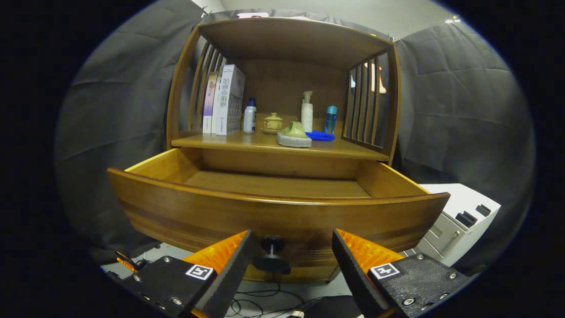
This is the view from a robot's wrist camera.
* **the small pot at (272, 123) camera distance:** 53.7 centimetres
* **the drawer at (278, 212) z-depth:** 14.8 centimetres
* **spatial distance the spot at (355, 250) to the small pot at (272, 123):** 49.6 centimetres
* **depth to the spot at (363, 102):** 49.2 centimetres
